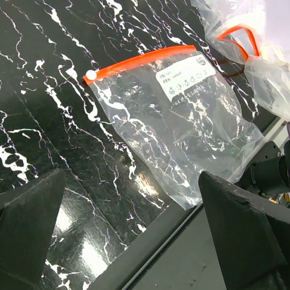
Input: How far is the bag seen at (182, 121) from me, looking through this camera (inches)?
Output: 16.9 in
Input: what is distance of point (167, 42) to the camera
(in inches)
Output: 18.9 in
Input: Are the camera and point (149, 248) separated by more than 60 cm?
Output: no
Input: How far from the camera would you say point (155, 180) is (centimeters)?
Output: 36.4 cm
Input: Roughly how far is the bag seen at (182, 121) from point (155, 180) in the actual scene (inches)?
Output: 5.0 in
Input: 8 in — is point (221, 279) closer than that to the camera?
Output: yes
